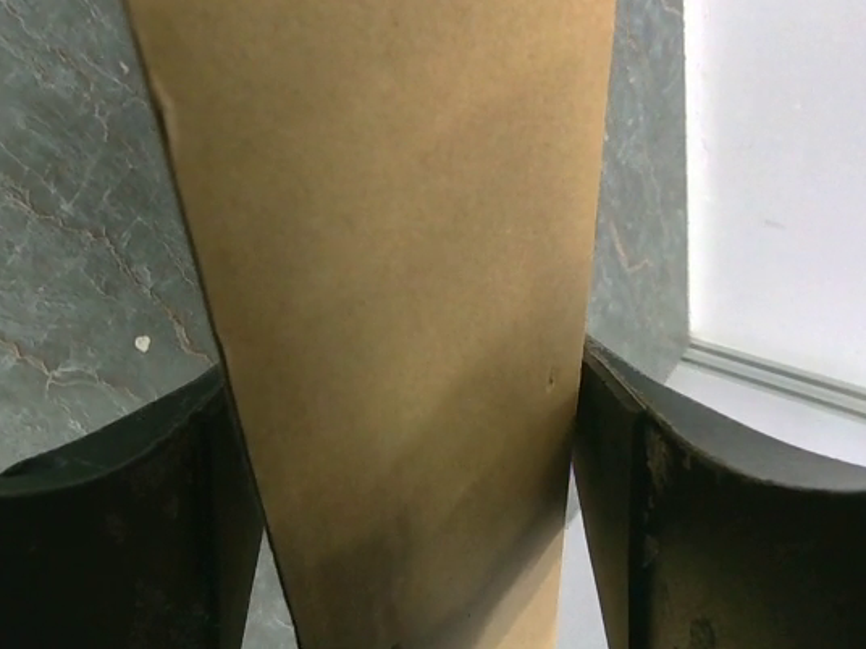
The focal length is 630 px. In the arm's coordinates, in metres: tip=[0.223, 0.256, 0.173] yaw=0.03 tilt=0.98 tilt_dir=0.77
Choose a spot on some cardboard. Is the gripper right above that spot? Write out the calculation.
Cardboard: pixel (377, 50)
Spot straight below the gripper: (125, 237)
Gap right in the picture ≈ -0.052 m, after correcting for the viewing angle (in raw pixels, the point is right of the landing spot)
Gap up in the picture ≈ 0.063 m
Picture right, in the arm's axes = (cos(yaw), sin(yaw)) = (cos(0.03), sin(0.03)) = (1.000, 0.030)
Picture up, in the arm's axes = (-sin(yaw), cos(yaw)) = (-0.030, 1.000)
Move = gap right · picture right + gap up · picture up = -0.052 · (1.000, 0.030) + 0.063 · (-0.030, 1.000) = (-0.054, 0.061) m
New position = tip + move = (0.223, 0.256) + (-0.054, 0.061) = (0.169, 0.317) m
Length of the move = √((-0.054)² + 0.061²) = 0.081 m
Lined up (within 0.02 m)? 0.081 ≥ 0.02, so no
